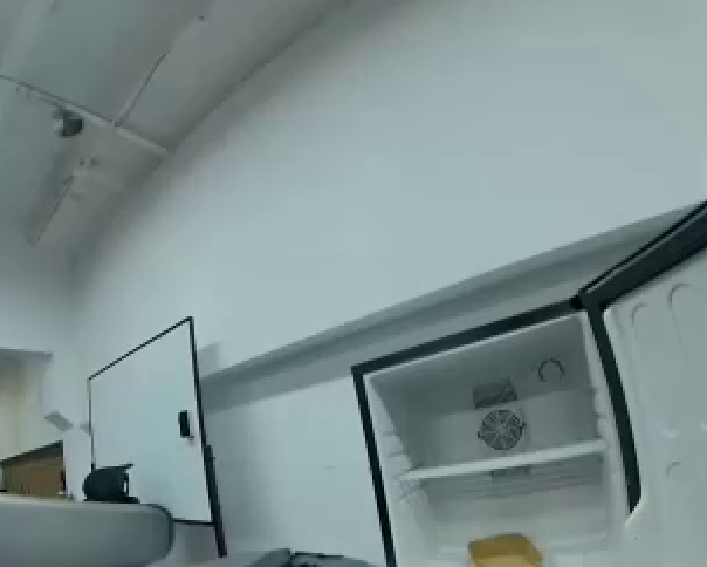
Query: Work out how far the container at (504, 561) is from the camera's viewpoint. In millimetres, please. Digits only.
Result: 524
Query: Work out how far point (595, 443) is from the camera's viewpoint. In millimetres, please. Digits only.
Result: 485
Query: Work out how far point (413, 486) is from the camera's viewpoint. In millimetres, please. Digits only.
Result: 627
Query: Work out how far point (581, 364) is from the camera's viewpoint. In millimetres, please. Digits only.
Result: 636
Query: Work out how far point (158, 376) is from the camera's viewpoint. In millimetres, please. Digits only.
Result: 1522
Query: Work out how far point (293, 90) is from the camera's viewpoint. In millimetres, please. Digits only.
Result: 1810
